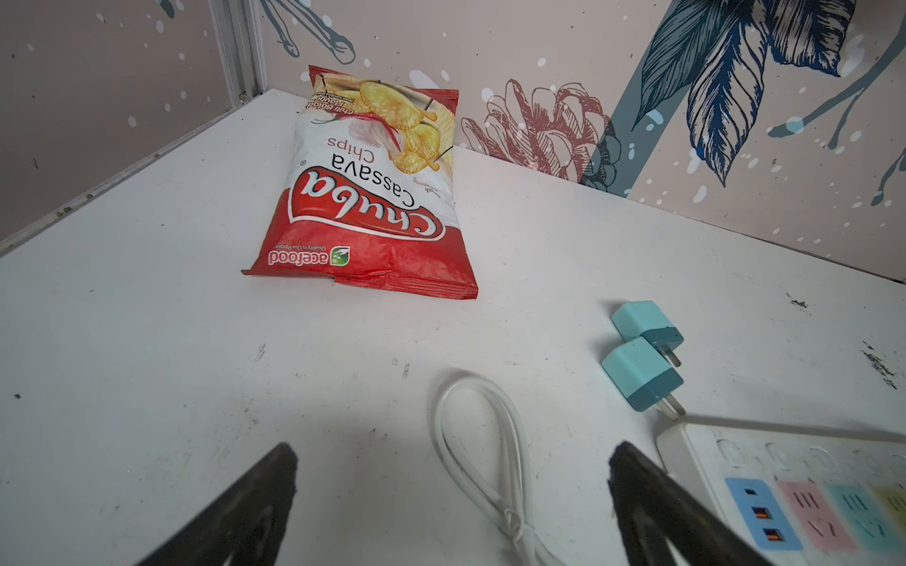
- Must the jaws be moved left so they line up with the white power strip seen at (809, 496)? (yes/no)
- No.
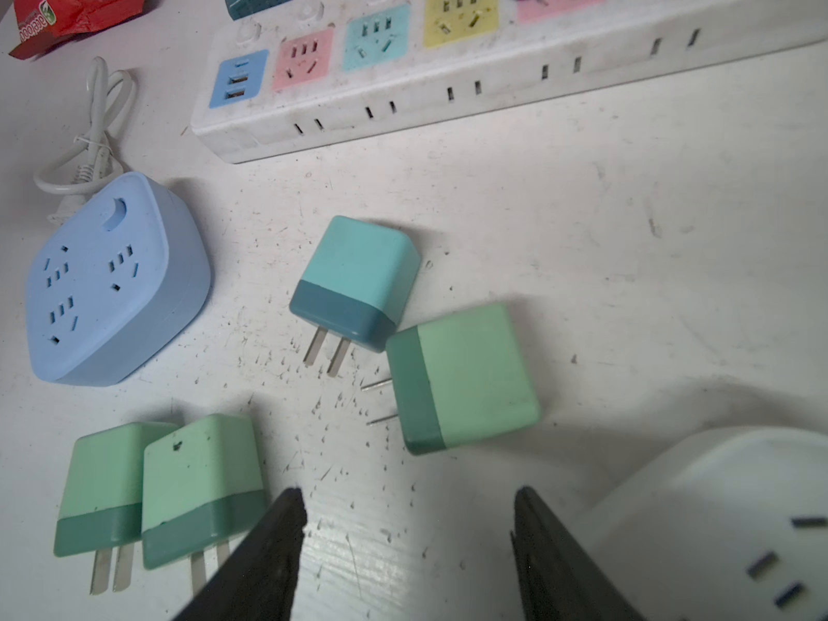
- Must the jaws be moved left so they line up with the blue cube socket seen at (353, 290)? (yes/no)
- Yes.
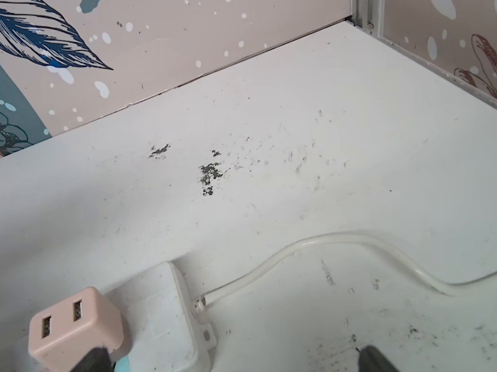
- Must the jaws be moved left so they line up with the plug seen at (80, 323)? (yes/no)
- Yes.
